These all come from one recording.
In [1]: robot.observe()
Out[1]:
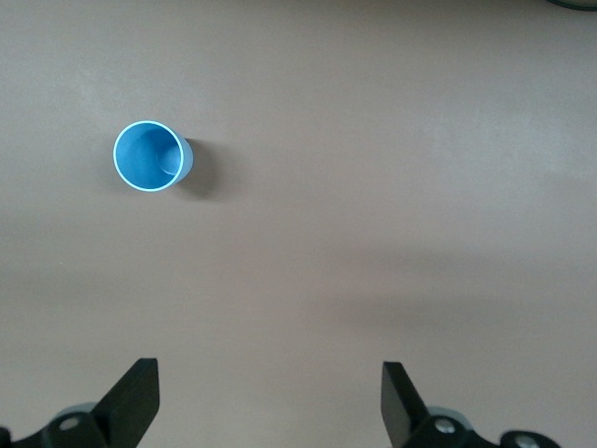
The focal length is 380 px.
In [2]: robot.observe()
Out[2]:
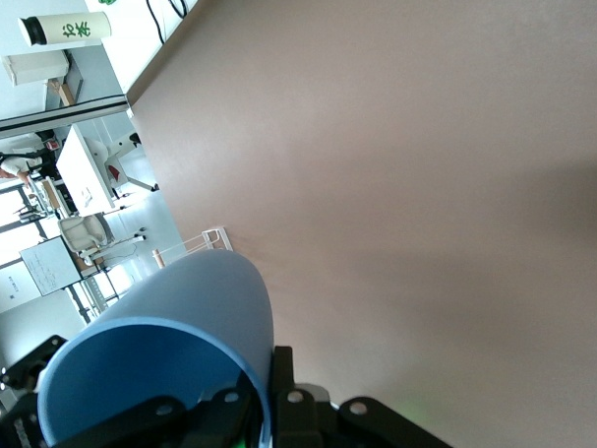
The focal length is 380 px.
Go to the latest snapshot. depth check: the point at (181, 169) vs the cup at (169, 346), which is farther the point at (181, 169)
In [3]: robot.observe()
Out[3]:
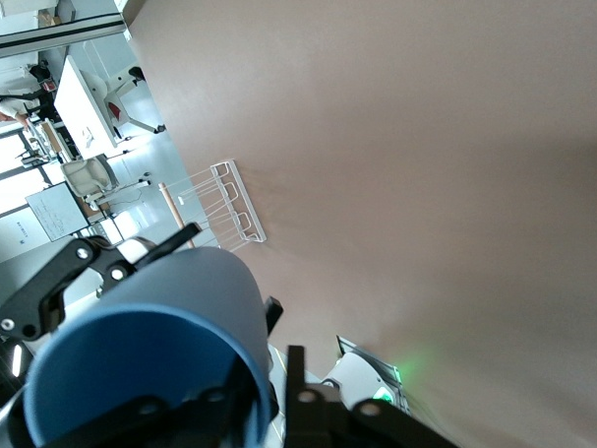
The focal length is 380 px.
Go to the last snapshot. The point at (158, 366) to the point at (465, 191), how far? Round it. 0.42 m
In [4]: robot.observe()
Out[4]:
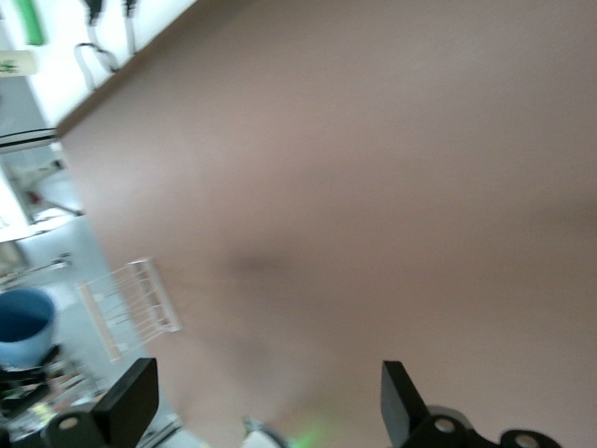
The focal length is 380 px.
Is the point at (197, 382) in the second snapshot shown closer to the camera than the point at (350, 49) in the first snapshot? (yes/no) yes
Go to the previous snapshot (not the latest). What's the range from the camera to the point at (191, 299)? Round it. 0.12 m
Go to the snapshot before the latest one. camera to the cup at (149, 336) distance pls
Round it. 0.18 m
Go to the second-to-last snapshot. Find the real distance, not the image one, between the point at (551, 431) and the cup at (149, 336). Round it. 0.62 m
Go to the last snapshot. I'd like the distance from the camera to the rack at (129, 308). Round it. 1.30 m
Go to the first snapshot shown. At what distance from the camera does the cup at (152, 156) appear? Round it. 0.52 m
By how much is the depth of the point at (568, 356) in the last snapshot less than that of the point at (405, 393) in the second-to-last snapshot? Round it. 0.41 m
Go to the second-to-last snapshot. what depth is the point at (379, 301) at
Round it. 0.74 m
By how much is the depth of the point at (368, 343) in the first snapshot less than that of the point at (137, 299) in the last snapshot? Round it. 0.64 m
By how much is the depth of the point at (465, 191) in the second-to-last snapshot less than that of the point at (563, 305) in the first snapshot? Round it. 0.12 m
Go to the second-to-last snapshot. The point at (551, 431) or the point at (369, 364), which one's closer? the point at (551, 431)
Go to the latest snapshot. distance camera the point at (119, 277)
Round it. 1.27 m
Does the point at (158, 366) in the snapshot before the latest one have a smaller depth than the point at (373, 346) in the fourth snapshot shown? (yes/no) yes
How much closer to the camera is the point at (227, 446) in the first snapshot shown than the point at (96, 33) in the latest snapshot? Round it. 0.23 m
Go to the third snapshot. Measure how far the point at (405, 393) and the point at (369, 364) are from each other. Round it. 0.10 m
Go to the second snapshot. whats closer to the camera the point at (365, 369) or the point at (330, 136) the point at (330, 136)
